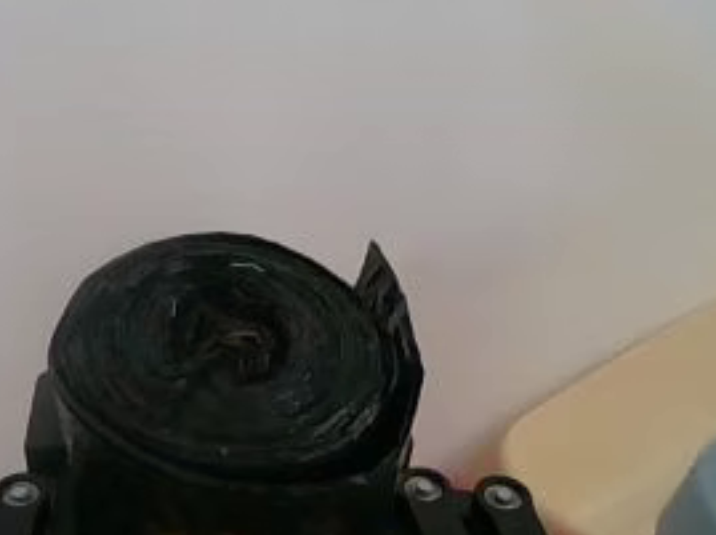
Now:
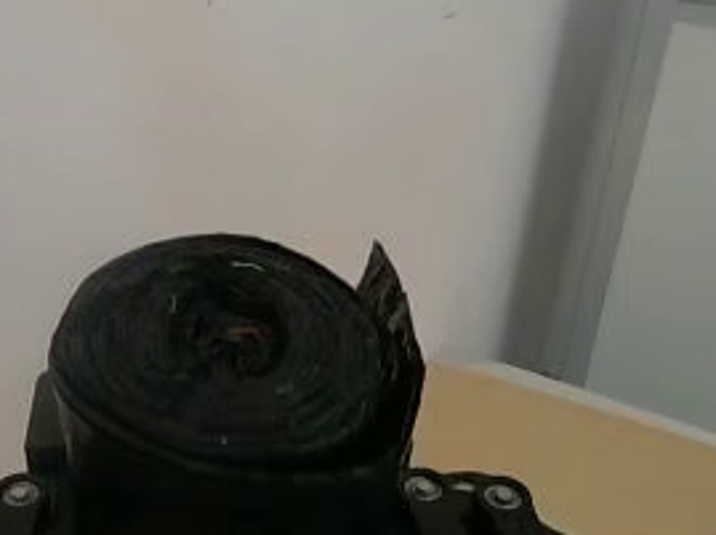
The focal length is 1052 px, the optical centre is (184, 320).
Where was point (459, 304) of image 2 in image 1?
out of view
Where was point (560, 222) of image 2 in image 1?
out of view
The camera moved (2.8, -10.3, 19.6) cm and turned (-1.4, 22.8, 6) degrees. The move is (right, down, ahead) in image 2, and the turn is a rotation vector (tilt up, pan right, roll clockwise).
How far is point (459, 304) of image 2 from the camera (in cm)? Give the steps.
Match in image 1: out of view, so can't triangulate
Estimated depth ≈ 73.5 cm
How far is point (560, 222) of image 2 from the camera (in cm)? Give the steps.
Match in image 1: out of view, so can't triangulate
Estimated depth ≈ 86.4 cm
